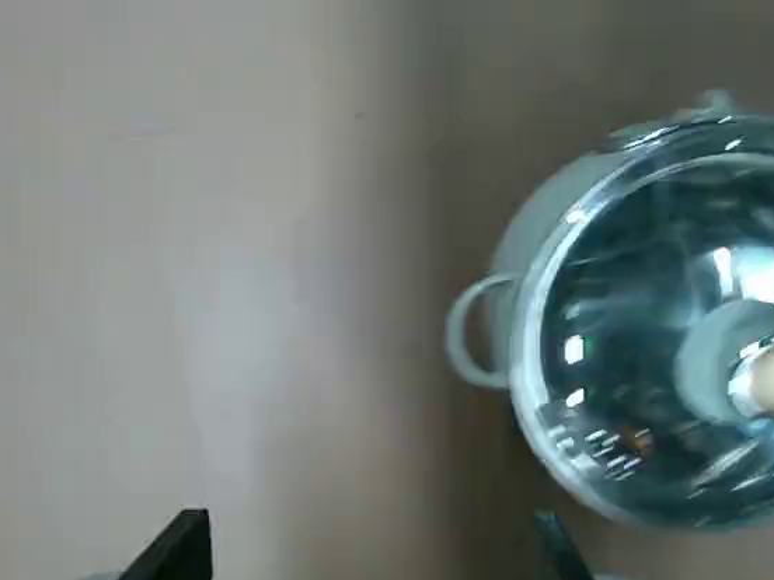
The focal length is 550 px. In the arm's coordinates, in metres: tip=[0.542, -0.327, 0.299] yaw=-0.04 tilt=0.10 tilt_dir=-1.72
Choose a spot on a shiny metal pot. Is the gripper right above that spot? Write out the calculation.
Shiny metal pot: at (662, 293)
Spot straight below the gripper: (401, 324)
Offset right in the picture ≈ 0.170 m
Offset up in the picture ≈ 0.037 m
Picture right, in the arm's axes = (cos(yaw), sin(yaw)) = (cos(-0.04), sin(-0.04)) = (0.999, -0.040)
Picture up, in the arm's axes = (-sin(yaw), cos(yaw)) = (0.040, 0.999)
Move = offset right * picture right + offset up * picture up = 0.170 * (0.999, -0.040) + 0.037 * (0.040, 0.999) = (0.171, 0.030) m
Target = tip + move = (0.542, -0.327) + (0.171, 0.030) = (0.713, -0.297) m
Distance to move = sqrt(0.171^2 + 0.030^2) = 0.174 m
Lined up (within 0.02 m)? 0.174 >= 0.02, so no
